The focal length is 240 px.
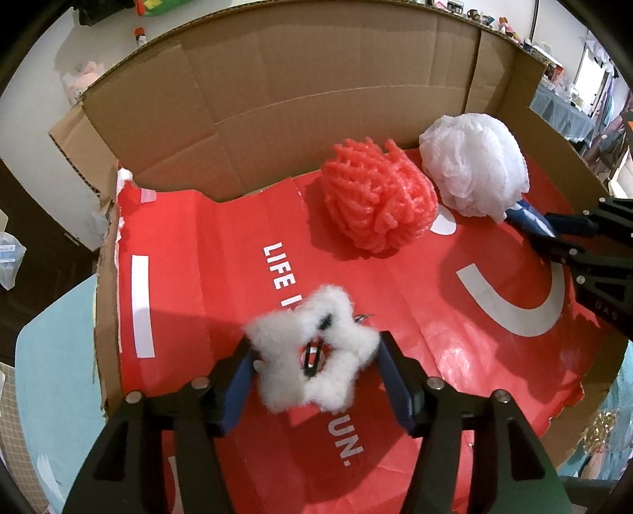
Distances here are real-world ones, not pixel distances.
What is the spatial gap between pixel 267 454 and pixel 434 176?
0.203 metres

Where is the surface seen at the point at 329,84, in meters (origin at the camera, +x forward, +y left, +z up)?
(0.121, -0.008, 0.122)

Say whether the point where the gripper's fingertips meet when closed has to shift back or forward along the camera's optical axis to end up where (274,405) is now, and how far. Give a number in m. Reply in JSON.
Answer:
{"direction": "back", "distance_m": 0.036}

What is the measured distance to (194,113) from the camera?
10.7 cm

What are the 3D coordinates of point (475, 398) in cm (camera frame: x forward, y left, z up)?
(6.8, -6.0, -4.7)

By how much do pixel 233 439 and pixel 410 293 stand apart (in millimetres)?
128

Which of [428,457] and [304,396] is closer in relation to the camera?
[428,457]

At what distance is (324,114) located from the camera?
0.141 metres

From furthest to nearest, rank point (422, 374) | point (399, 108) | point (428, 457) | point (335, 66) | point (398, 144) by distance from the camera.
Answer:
point (398, 144) > point (399, 108) > point (335, 66) > point (422, 374) > point (428, 457)

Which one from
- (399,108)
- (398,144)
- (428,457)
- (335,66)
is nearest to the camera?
(428,457)

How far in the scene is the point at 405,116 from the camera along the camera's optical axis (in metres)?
0.158

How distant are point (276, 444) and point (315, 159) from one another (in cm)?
19.5

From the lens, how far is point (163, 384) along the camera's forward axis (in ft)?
0.304

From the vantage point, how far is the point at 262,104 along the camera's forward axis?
12.0 cm

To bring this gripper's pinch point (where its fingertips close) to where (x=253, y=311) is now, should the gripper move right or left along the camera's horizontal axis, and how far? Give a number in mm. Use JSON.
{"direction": "left", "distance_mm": 37}

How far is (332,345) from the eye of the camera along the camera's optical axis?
11.5cm

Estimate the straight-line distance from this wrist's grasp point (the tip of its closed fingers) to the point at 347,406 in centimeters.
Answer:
4.1

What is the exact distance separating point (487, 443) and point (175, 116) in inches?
8.15

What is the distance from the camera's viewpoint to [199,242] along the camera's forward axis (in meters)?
0.140

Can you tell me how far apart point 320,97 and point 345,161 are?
0.053 metres

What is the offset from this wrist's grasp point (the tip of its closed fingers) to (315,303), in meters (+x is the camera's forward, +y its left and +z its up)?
(-0.008, 0.001, 0.020)

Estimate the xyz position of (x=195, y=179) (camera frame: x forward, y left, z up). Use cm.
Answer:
(14.8, 8.7, 6.8)

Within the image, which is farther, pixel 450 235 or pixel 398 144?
pixel 398 144

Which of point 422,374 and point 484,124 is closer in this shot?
point 422,374

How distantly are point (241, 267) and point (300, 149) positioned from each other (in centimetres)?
9.6

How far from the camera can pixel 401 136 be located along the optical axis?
17.8 centimetres

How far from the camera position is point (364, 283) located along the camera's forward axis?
0.467 feet
